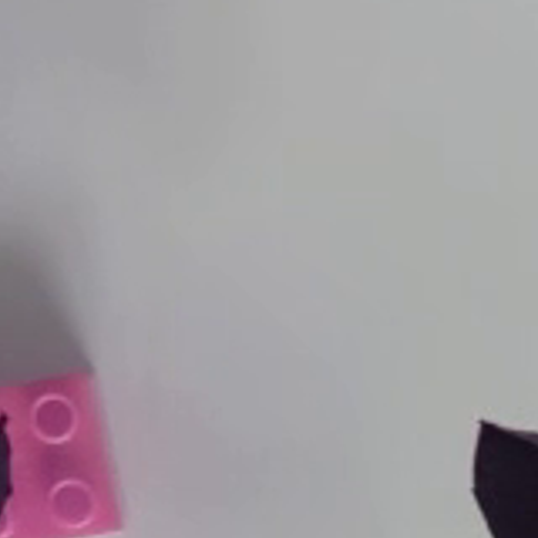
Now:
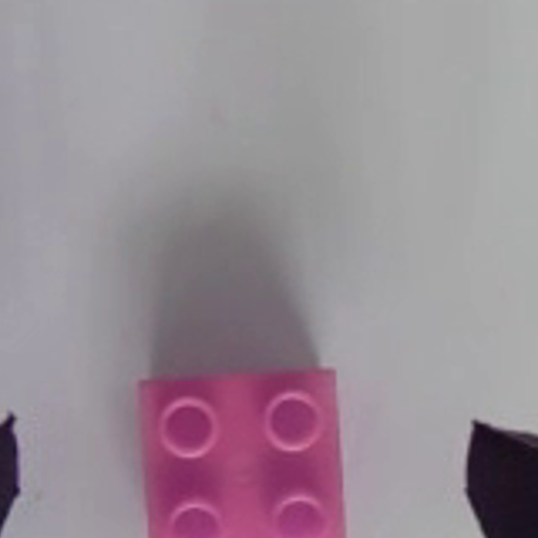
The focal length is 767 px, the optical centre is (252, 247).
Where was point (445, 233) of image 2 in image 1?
[198, 239]
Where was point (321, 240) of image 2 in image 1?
[86, 259]
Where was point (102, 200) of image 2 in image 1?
out of view
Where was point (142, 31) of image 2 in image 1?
out of view
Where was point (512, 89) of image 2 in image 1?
[255, 101]
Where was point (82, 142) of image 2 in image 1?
out of view
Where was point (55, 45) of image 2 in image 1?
out of view
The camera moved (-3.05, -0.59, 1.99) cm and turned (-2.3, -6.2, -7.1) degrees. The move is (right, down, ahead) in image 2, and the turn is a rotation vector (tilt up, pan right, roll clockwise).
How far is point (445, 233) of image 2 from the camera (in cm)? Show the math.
Match in image 1: (198, 239)
Lens distortion: small
With the camera's turn undone = (198, 239) rotated by (2.3, 6.2, 7.1) degrees = (284, 207)
Disparity in x = 284 - 445 = -161 px
Pixels from centre = 284 - 252 = 32 px
Depth = (focal length × move right - pixels from centre × move ahead) / disparity = (767 × (-3.05) - 32 × 1.99) / (-161) = (-2339.35 - 63.68) / (-161) = -2403.03 / (-161) = 14.9 cm
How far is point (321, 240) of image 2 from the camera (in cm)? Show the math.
Match in image 1: (86, 259)
Lens distortion: small
With the camera's turn undone = (86, 259) rotated by (2.3, 6.2, 7.1) degrees = (173, 213)
Disparity in x = 173 - 321 = -148 px
Pixels from centre = 173 - 252 = -79 px
Depth = (focal length × move right - pixels from centre × move ahead) / disparity = (767 × (-3.05) - (-79) × 1.99) / (-148) = (-2339.35 - (-157.21)) / (-148) = -2182.14 / (-148) = 14.7 cm
